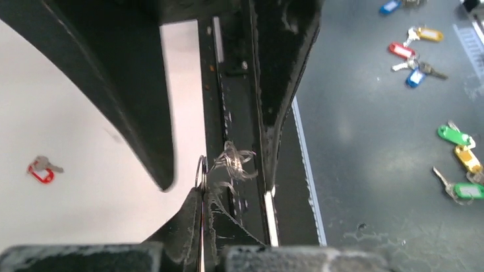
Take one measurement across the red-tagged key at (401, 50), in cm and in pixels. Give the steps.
Physical size ~ 4.3 cm
Edges: (389, 44), (411, 55)
Size in pixels = sqrt((411 - 389)**2 + (55 - 44)**2) = 25 px
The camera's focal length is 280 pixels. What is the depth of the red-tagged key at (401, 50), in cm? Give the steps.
Distance = focal length * physical size / size in pixels = 280 * 4.3 / 25 = 48.2 cm
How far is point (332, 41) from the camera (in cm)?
54.1
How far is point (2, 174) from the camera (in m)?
0.460
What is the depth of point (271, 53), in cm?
8.3
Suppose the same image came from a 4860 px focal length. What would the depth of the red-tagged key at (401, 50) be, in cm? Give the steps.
Distance = focal length * physical size / size in pixels = 4860 * 4.3 / 25 = 835.9 cm
